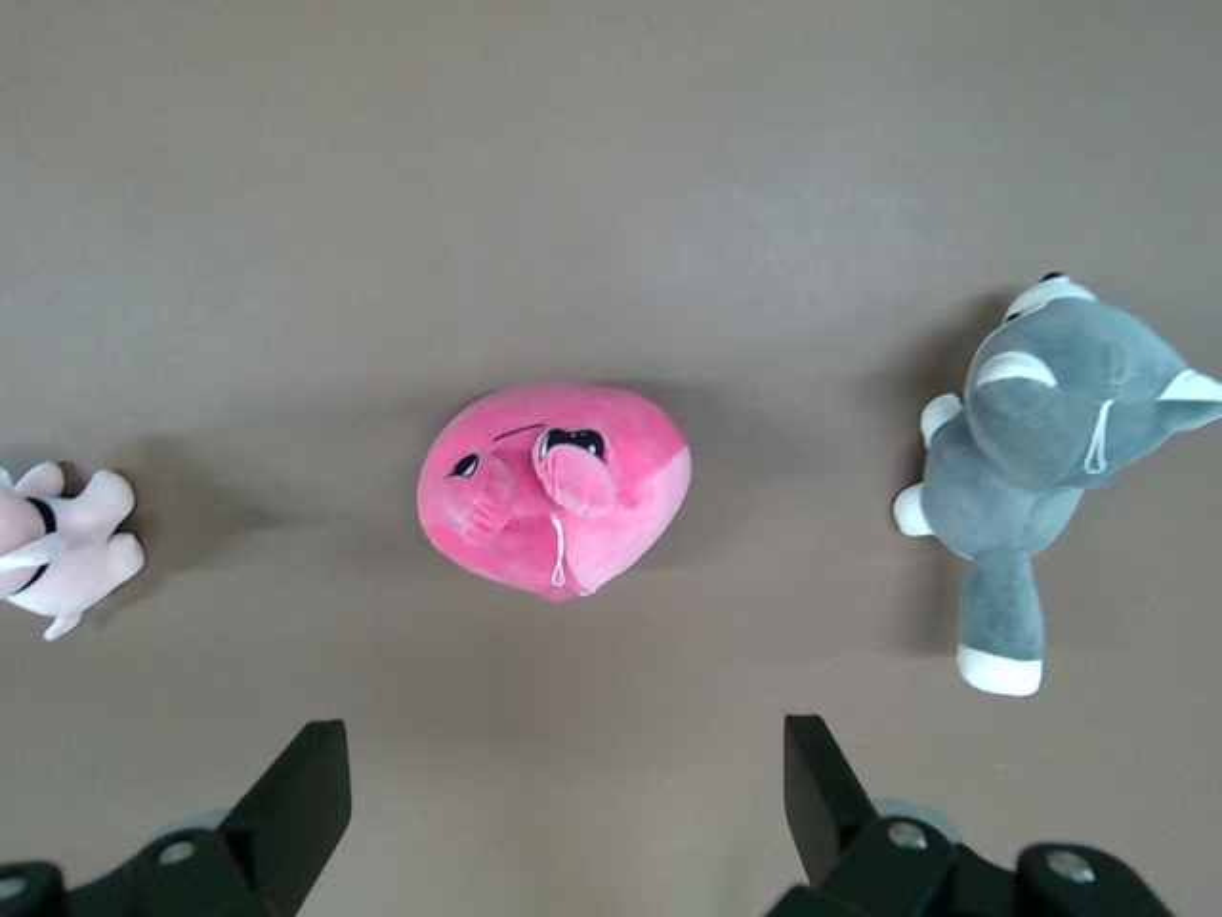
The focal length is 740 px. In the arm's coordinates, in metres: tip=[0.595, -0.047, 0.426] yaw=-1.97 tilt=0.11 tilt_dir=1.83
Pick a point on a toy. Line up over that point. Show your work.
Toy: pixel (554, 482)
Where the gripper would land: (633, 472)
Error right in the image ≈ -0.041 m
Error up in the image ≈ 0.003 m
Image right, in the arm's axes = (cos(yaw), sin(yaw)) = (cos(-1.97), sin(-1.97)) = (-0.389, -0.921)
Image up, in the arm's axes = (-sin(yaw), cos(yaw)) = (0.921, -0.389)
Move = error right × image right + error up × image up = -0.041 × (-0.389, -0.921) + 0.003 × (0.921, -0.389) = (0.019, 0.037) m
New position = tip + move = (0.595, -0.047) + (0.019, 0.037) = (0.614, -0.010) m
Length of the move = √(0.019² + 0.037²) = 0.042 m
Lined up to begin with (within 0.02 m)? 0.042 ≥ 0.02, so no
